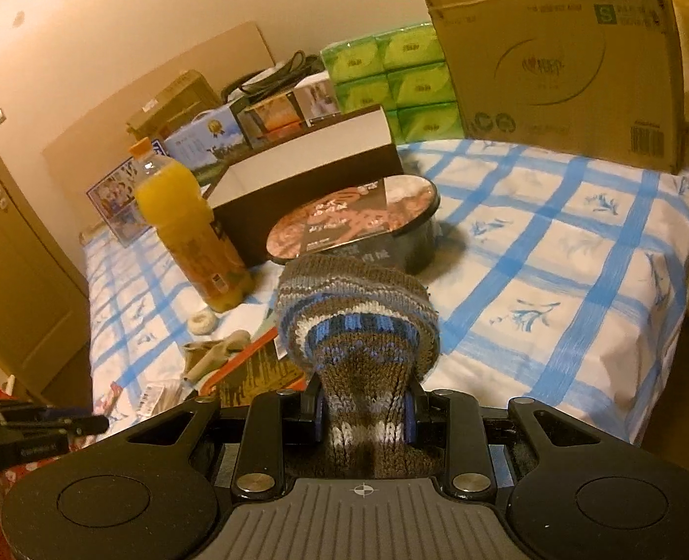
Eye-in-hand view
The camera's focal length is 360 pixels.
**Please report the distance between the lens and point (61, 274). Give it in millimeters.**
roughly 1560 mm

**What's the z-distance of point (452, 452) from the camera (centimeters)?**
roughly 6.5 cm

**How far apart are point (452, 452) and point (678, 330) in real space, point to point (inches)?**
roughly 17.8 in

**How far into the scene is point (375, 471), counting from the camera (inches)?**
roughly 3.5 in

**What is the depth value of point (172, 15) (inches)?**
roughly 56.7 in

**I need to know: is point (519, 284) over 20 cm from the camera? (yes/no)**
yes

